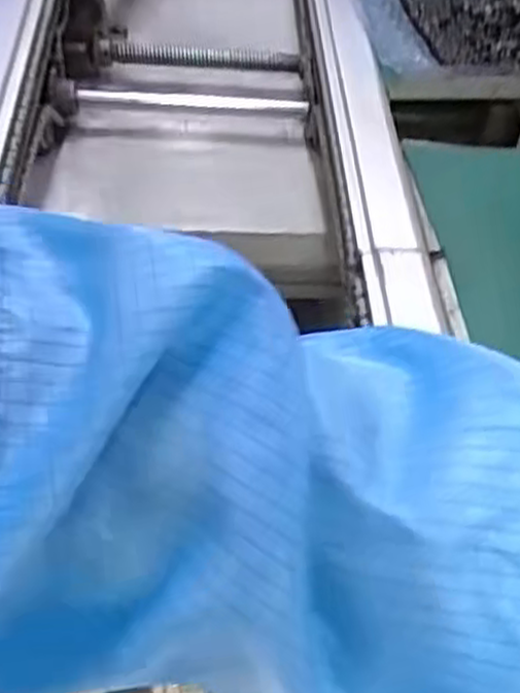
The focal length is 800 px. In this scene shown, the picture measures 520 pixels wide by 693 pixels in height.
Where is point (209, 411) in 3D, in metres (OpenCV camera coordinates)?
(-0.013, 0.017, 0.208)

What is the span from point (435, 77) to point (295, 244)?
0.18 m

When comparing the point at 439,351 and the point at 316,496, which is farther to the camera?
the point at 439,351

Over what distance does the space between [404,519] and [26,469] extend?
0.303 feet

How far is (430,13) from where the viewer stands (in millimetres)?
673

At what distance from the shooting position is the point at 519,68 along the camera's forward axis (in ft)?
2.06

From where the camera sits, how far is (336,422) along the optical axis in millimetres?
210

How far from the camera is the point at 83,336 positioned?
0.21 meters

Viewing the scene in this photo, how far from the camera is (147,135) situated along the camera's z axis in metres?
0.78

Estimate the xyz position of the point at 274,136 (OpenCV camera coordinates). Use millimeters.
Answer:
(16, -197, 772)

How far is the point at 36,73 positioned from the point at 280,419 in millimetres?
479

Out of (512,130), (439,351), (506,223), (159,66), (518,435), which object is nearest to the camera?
(518,435)

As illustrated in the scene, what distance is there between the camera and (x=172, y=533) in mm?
207

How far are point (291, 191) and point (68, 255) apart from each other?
56.7 centimetres

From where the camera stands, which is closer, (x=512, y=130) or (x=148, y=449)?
(x=148, y=449)

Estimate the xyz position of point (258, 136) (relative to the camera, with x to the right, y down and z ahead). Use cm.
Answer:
(0.1, -19.7, 77.4)

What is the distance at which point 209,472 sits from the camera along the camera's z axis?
20.5cm

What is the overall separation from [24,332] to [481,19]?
0.58 m

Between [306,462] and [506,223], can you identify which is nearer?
[306,462]

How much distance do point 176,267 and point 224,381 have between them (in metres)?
0.03

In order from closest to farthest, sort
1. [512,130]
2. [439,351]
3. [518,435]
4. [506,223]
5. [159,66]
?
[518,435]
[439,351]
[506,223]
[512,130]
[159,66]

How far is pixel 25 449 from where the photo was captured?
20.2 cm

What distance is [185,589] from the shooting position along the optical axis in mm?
204
